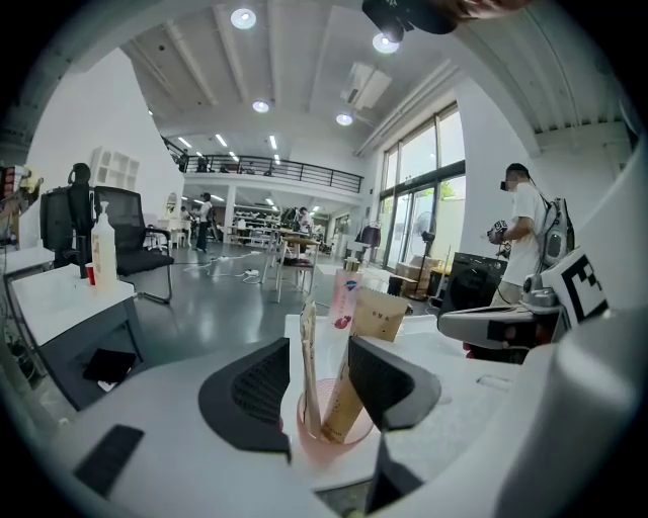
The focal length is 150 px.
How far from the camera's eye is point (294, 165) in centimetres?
522.0

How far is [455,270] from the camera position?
1.367 m

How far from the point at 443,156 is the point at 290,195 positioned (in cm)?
511.4

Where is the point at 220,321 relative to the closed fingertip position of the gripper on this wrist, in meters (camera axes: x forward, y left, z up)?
(0.905, 0.801, -0.419)

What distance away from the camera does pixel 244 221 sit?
15.581ft

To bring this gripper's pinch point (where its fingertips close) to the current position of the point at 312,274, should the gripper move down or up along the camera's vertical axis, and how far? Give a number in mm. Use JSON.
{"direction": "down", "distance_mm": 96}

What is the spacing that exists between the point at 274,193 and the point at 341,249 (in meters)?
3.478

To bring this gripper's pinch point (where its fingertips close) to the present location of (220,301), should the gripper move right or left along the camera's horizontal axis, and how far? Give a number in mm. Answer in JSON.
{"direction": "left", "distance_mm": 994}

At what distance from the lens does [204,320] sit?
96.6cm

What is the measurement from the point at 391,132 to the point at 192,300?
19.767 ft

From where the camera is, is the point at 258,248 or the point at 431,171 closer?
the point at 431,171

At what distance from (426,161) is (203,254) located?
5763 millimetres

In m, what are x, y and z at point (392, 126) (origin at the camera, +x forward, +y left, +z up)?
(3.512, -2.102, 4.042)

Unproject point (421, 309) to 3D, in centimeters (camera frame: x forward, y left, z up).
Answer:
(188.1, -139.0, -68.4)

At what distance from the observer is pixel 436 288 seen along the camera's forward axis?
2.133 m

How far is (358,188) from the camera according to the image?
5.654 metres

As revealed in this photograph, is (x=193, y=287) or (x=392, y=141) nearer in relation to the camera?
(x=193, y=287)

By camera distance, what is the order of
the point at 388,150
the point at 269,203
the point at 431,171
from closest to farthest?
the point at 431,171, the point at 388,150, the point at 269,203

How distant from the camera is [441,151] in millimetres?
2472

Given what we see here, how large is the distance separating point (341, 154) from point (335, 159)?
1.126ft

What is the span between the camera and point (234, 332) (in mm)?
940

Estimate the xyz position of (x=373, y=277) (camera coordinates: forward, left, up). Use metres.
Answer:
(3.326, -1.131, -0.387)

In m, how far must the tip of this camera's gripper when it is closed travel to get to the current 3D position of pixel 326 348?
0.263

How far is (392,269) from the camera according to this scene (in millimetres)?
4193

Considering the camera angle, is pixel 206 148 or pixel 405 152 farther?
pixel 206 148

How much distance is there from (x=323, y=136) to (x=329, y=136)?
23.9 centimetres

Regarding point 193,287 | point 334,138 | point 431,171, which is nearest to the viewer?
point 193,287
